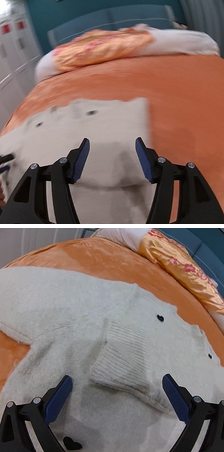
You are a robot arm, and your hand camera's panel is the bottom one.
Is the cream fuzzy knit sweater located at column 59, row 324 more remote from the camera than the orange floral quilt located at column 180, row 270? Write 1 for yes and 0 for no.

0

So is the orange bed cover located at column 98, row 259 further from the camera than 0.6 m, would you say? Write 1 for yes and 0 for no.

0

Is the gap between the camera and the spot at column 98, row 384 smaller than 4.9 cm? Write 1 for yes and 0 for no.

0

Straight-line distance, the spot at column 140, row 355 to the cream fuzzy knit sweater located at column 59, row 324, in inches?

Approximately 4.4 in.

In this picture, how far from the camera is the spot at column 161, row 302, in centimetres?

Approximately 24.8 cm.

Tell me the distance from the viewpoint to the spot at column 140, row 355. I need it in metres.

Approximately 0.148 m.

